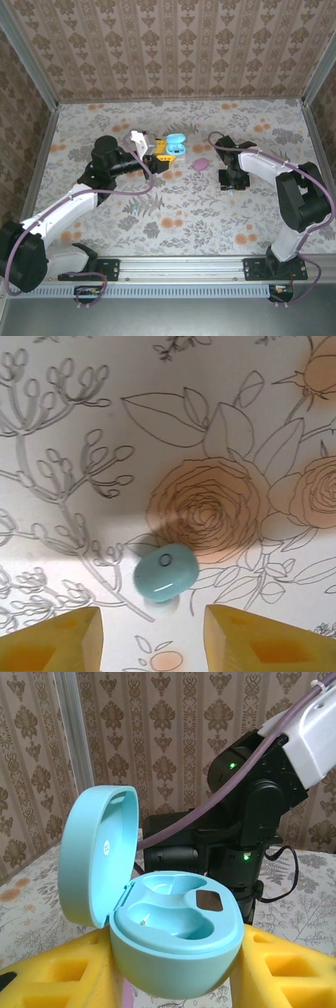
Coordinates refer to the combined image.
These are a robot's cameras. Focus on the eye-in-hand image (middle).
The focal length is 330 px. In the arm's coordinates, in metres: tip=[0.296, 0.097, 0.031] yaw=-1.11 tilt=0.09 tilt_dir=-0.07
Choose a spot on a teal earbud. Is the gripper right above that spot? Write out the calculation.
Teal earbud: pixel (166, 574)
Going straight down, the gripper lands at: (151, 591)
Gap right in the image ≈ 0.004 m
Gap up in the image ≈ 0.007 m
Image right, in the arm's axes = (cos(yaw), sin(yaw)) = (cos(-1.11), sin(-1.11)) = (0.445, -0.896)
Image up, in the arm's axes = (-sin(yaw), cos(yaw)) = (0.896, 0.445)
Move = gap right * image right + gap up * image up = 0.004 * (0.445, -0.896) + 0.007 * (0.896, 0.445) = (0.008, 0.000) m
New position = tip + move = (0.296, 0.097) + (0.008, 0.000) = (0.304, 0.097) m
Length of the move = sqrt(0.008^2 + 0.000^2) = 0.008 m
Lined up (within 0.02 m)? 0.008 < 0.02, so yes
